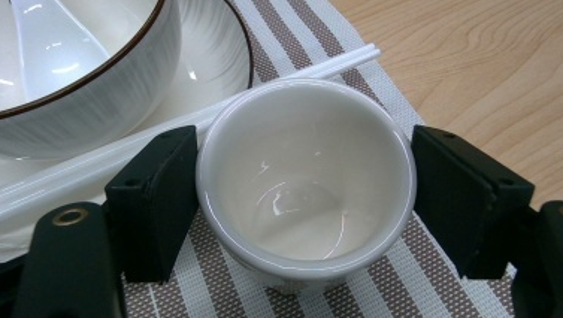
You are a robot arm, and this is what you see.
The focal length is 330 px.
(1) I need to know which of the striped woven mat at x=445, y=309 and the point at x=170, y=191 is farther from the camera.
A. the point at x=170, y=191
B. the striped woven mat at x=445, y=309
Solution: B
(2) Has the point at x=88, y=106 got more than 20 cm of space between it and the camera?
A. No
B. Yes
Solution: A
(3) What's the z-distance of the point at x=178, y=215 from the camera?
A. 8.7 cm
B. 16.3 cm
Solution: A
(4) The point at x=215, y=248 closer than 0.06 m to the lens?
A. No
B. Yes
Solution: A
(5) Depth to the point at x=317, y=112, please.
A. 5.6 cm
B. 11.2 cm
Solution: B
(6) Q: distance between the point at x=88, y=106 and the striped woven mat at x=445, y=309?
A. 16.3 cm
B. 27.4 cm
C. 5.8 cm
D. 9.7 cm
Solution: A
